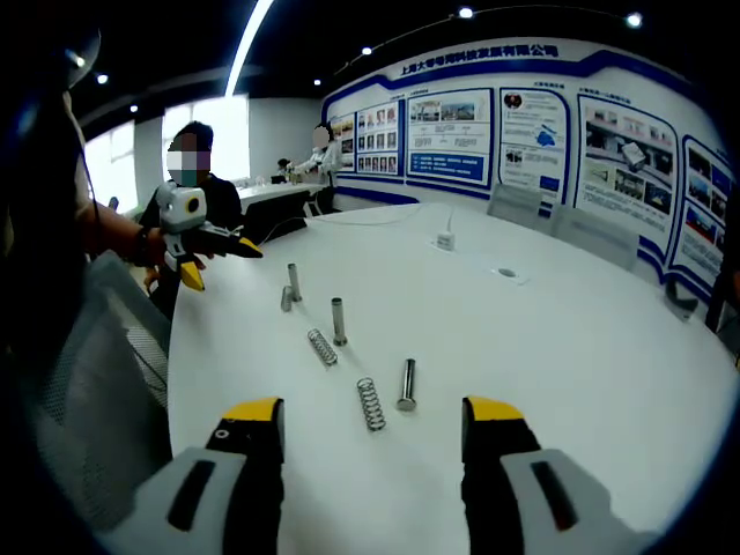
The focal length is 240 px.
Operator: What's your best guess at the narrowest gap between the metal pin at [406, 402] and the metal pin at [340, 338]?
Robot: ~7.6 cm
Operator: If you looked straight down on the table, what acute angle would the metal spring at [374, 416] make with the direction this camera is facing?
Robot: ~13 degrees
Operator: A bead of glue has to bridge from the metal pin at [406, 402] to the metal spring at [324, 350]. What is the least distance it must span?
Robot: ~7.1 cm
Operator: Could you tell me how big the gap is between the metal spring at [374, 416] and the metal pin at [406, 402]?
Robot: ~1.3 cm
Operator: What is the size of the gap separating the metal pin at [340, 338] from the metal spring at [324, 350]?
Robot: ~1.1 cm
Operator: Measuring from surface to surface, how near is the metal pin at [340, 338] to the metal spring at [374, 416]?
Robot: ~5.8 cm
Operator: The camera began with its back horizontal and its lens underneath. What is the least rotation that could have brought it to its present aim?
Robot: ~64 degrees
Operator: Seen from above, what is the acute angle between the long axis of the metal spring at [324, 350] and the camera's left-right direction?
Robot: ~55 degrees
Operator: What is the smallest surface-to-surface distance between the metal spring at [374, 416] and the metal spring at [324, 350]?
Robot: ~3.6 cm
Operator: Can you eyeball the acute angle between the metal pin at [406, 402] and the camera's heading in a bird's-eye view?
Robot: ~7 degrees
